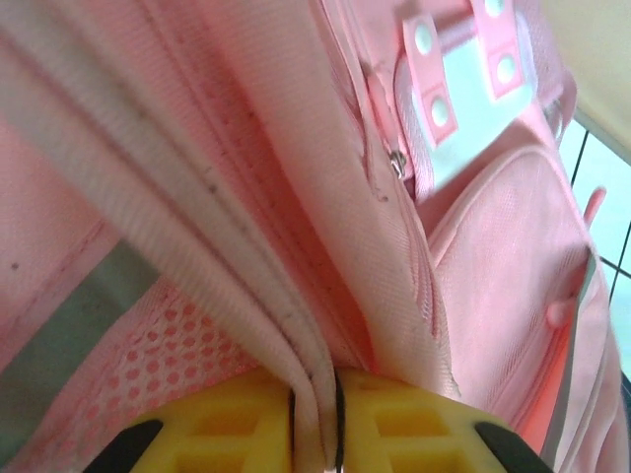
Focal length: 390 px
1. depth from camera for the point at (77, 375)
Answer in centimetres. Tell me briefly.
The distance between the lens and the point at (77, 375) is 7.7 cm.
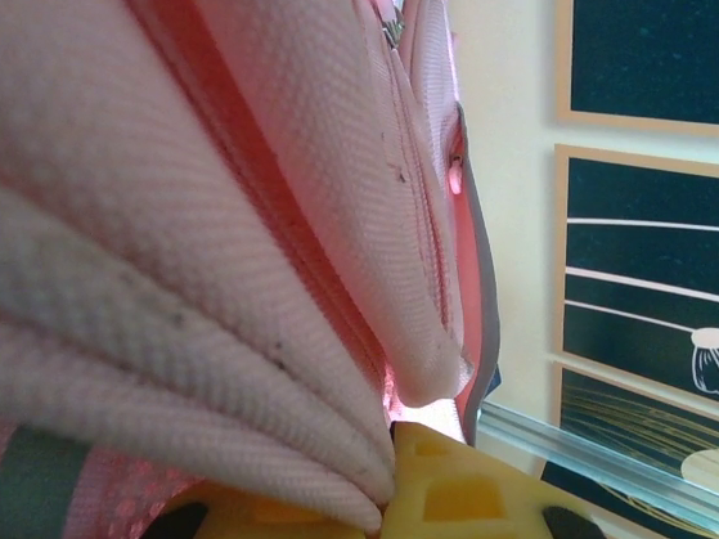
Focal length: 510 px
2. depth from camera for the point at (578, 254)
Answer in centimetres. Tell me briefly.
The distance between the lens and the point at (578, 254) is 47.4 cm.
